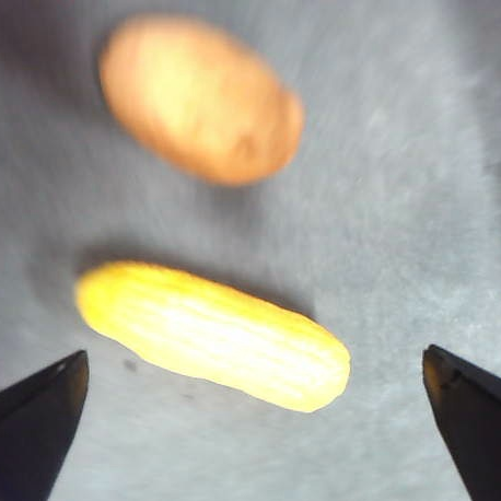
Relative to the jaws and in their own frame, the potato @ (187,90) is 2.7 centimetres to the left, 6.7 centimetres up and 9.1 centimetres forward.
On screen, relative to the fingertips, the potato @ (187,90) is higher.
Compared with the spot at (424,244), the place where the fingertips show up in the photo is lower.
